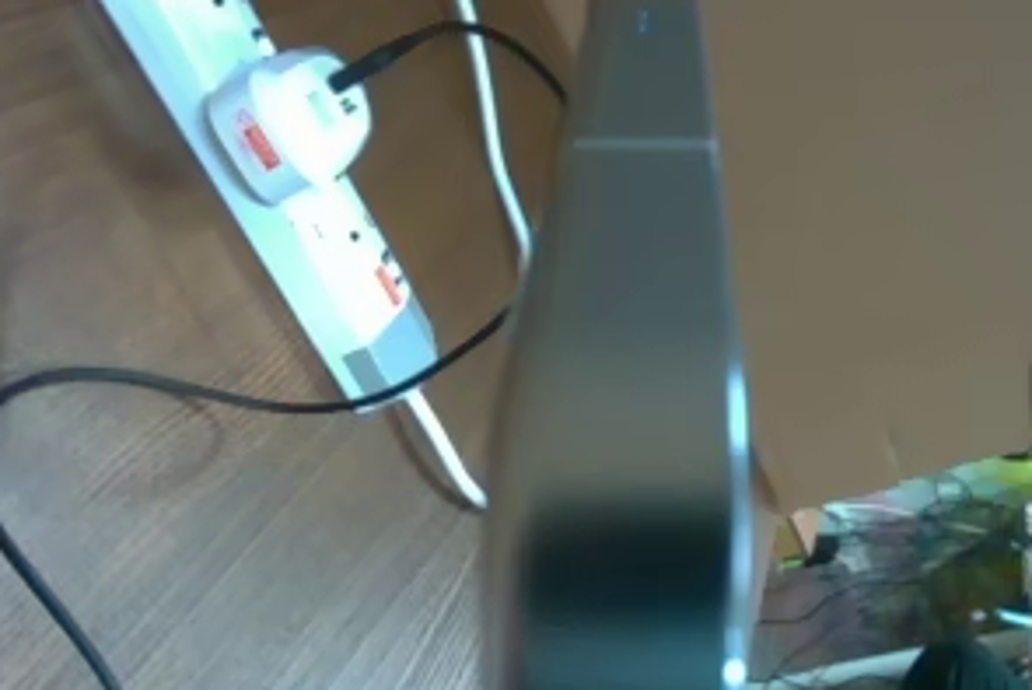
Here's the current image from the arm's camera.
Query: how wide is the white plug at (292, 124), more than 11 cm? Reply YES or NO.
Result: NO.
